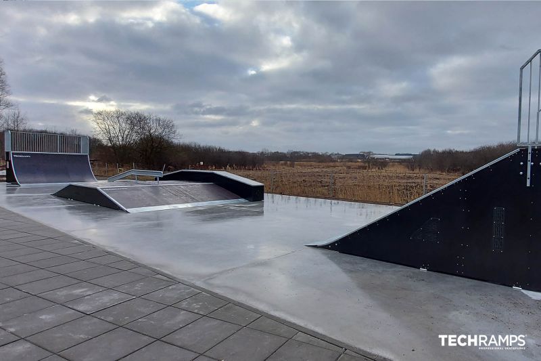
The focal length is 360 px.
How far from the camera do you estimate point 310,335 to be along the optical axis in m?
3.16

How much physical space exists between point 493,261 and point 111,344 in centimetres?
447

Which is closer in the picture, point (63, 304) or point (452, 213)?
point (63, 304)

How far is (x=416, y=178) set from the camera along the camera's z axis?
25.9 metres

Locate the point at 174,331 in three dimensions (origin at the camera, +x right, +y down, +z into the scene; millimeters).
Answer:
(-844, 1321, 3172)

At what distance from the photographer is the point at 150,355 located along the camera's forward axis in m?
2.77

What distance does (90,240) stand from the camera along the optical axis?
6.66 meters

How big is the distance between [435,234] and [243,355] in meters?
3.41

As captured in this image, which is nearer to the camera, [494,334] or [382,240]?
[494,334]

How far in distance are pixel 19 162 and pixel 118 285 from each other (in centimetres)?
1899

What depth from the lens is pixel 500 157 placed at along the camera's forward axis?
465 centimetres

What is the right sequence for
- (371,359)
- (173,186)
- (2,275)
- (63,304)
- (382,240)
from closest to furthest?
(371,359) < (63,304) < (2,275) < (382,240) < (173,186)

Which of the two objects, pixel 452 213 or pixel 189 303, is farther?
pixel 452 213

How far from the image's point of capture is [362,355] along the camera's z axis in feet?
9.35

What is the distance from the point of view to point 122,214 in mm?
9789

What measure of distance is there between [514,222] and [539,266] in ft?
1.85

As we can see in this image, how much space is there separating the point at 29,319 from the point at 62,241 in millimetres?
3455

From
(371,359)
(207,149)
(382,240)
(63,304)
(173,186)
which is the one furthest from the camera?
(207,149)

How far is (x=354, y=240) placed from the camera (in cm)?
604

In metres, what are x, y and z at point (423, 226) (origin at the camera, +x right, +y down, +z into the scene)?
(2.16, 0.65, 5.12)

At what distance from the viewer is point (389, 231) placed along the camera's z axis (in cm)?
552

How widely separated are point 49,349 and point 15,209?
935 centimetres

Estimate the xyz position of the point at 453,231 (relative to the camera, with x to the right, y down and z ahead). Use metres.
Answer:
(2.46, 0.68, 4.86)
